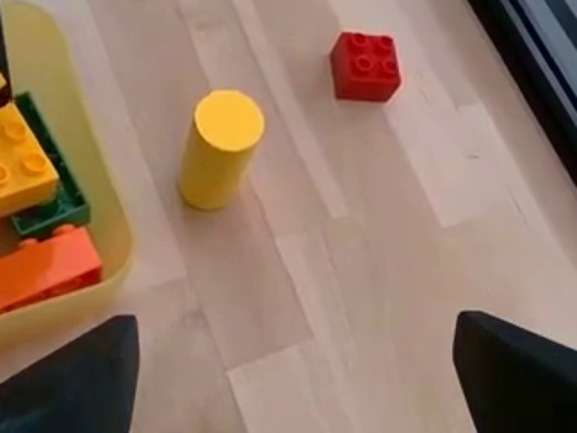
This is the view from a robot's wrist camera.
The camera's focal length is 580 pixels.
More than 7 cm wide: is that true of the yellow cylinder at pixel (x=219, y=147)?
Nope

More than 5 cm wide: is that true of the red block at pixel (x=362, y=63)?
Nope

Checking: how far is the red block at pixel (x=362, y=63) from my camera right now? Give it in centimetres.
31.6 cm

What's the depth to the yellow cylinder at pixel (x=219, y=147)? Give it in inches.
9.2 in

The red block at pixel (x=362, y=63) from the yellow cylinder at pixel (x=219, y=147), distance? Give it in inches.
5.0 in

